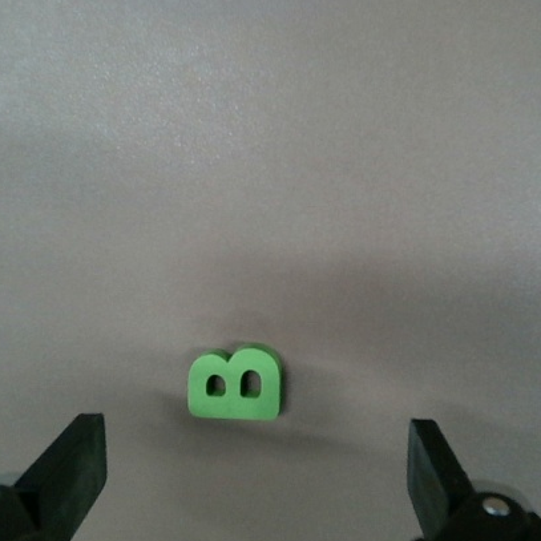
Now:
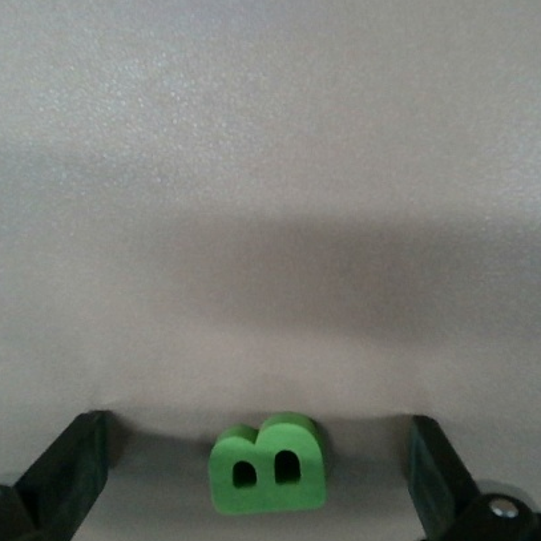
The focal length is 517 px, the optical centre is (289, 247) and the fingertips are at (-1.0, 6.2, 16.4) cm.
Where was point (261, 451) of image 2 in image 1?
[232, 369]
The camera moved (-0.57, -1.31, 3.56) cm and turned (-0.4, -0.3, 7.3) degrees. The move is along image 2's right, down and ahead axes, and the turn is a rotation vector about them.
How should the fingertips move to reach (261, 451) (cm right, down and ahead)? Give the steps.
Match in image 1: (232, 369)
Lens distortion: small
With the camera's turn undone = (232, 369) rotated by (0.4, 0.3, -7.3) degrees = (251, 371)
Shift in y = 371 − 451 = -80 px
Pixels from centre = 371 − 247 = 124 px
Depth = (focal length × move down − pixels from centre × move ahead) / shift = (517 × (-1.31) − 124 × 3.56) / (-80) = (-677.27 − 441.44) / (-80) = -1118.71 / (-80) = 14.0 cm
Right of the camera = (x − centre x) × depth / focal length = (261 − 289) × 14.0 / 517 = -0.8 cm
Down from the camera = (y − centre y) × depth / focal length = (451 − 247) × 14.0 / 517 = 5.5 cm
From the fingertips = (right, down, depth) − fingertips = (-0.8, 5.5, 14.0) − (-1.0, 6.2, 16.4) = (0.2, -0.7, -2.4) cm
Between the fingers? yes
